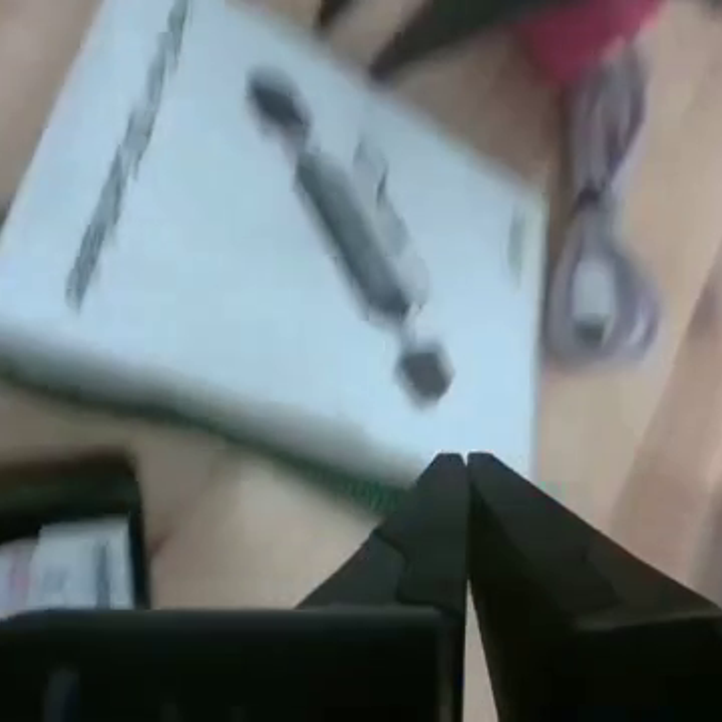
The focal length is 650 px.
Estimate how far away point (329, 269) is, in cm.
13.1
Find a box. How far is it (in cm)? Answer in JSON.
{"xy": [265, 269], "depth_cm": 12.3}
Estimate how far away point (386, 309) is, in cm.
13.8
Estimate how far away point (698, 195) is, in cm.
25.1
